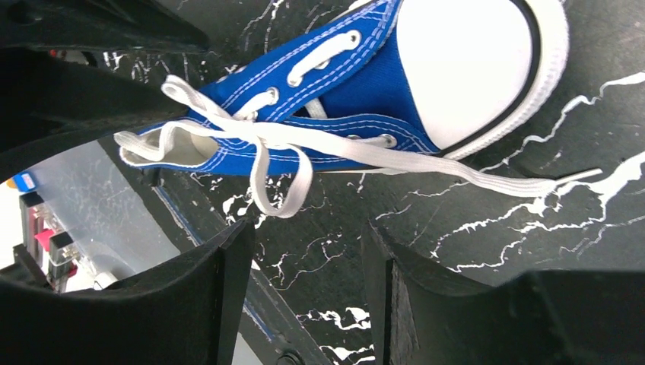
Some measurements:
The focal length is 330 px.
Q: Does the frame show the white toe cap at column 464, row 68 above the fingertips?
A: yes
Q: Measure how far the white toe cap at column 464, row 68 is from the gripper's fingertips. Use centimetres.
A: 9.2
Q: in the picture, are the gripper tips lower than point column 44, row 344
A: no
